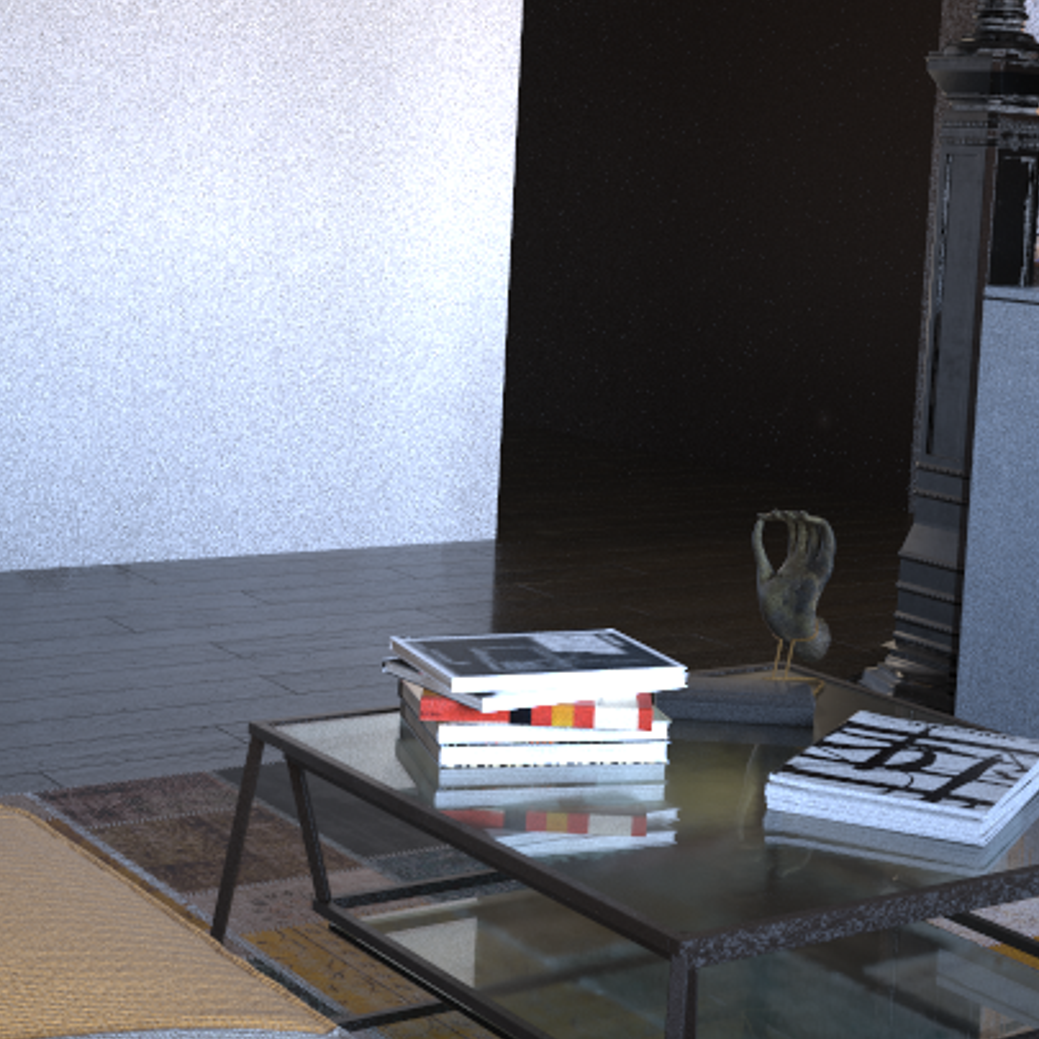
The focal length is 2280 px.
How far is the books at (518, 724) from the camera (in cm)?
245.2
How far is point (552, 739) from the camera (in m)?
2.443
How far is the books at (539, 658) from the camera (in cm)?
244.4
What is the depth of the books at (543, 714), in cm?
242.7
